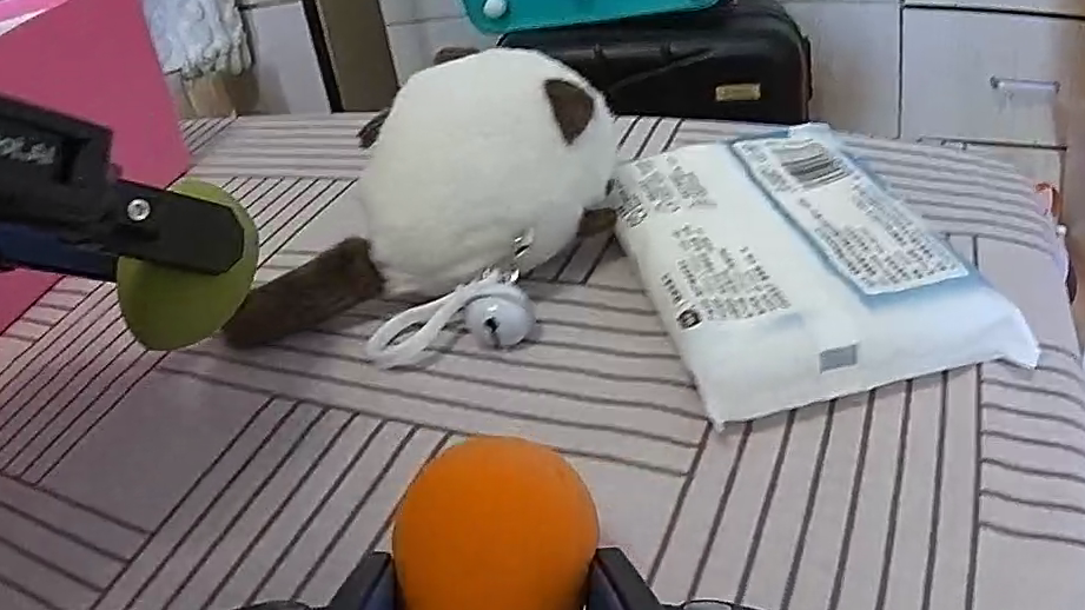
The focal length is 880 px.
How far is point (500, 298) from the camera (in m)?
0.255
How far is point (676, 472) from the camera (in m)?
0.210
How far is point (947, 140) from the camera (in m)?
1.044
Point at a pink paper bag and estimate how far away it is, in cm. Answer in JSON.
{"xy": [73, 46], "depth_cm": 34.0}
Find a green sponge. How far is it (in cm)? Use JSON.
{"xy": [171, 311], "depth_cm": 22.0}
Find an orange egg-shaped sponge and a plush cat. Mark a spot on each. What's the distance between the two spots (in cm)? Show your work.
Orange egg-shaped sponge: at (498, 529), depth ~ 13.6 cm
Plush cat: at (491, 152), depth ~ 25.1 cm
Offset in the image plane ~ 8.9 cm
Depth offset = 25.1 - 13.6 = 11.5 cm
Distance = sqrt(offset in the image plane**2 + depth offset**2) = sqrt(8.9**2 + 11.5**2) = 14.5 cm
